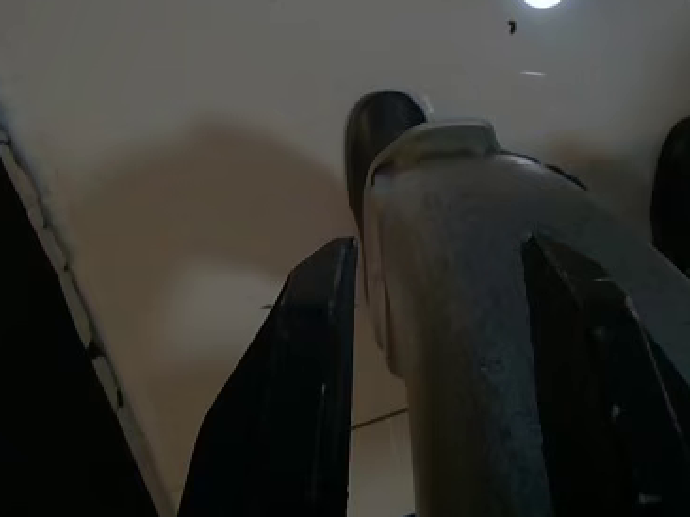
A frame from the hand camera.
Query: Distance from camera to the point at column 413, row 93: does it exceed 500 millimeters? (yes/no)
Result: Yes
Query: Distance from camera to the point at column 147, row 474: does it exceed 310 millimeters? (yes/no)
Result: Yes
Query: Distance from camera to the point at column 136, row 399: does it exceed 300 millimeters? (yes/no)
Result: Yes
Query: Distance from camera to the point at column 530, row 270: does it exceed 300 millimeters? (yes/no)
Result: No
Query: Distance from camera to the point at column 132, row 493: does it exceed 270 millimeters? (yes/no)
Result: Yes
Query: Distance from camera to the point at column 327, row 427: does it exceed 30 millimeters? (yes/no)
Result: Yes
